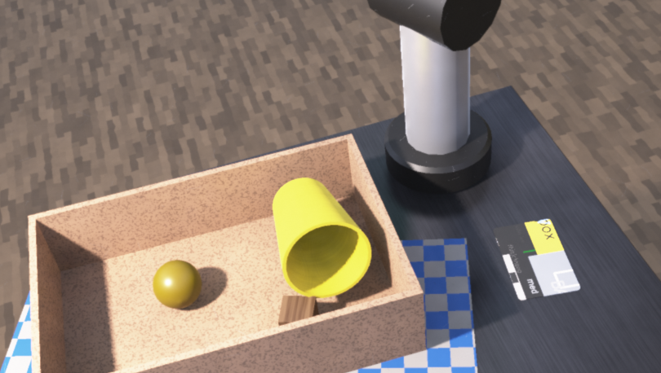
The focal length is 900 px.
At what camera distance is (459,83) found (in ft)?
2.645

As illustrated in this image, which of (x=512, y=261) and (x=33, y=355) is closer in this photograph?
(x=33, y=355)

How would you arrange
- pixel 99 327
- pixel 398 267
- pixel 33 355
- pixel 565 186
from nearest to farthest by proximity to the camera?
pixel 33 355 < pixel 398 267 < pixel 99 327 < pixel 565 186

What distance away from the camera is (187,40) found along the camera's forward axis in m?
2.650

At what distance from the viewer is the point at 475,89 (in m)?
2.347

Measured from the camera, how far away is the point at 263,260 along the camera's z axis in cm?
82.5

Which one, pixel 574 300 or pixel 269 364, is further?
pixel 574 300

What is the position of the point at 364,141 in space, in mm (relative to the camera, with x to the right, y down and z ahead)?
(35, -47, 934)

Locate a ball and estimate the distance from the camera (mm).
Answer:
[177, 284], 765 mm

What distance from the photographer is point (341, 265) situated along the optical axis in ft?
2.545

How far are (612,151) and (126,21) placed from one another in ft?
4.933

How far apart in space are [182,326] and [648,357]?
387 millimetres

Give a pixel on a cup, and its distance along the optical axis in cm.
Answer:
(322, 248), 79.9 cm

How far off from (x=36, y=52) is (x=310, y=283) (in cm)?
216.5

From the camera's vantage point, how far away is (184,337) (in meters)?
0.770

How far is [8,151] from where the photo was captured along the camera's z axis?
235.9cm

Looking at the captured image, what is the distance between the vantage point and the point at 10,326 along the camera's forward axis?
6.329 feet

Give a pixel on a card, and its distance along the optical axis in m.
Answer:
(535, 260), 0.795 m

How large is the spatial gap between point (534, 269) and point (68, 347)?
413 mm

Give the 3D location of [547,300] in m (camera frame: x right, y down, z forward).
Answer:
(0.184, 0.098, 0.763)
